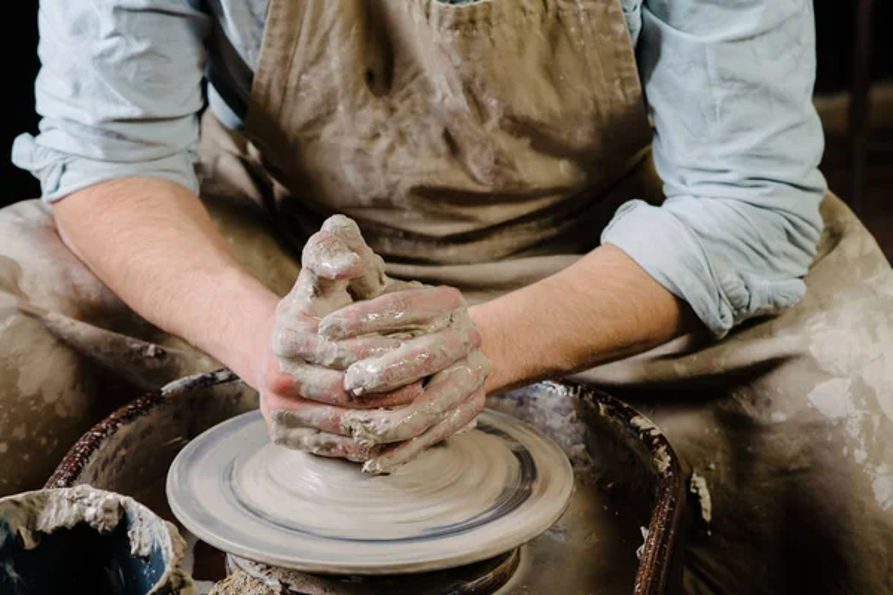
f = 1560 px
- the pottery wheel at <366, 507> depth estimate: 115.8 cm
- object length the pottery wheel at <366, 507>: 30.0 cm
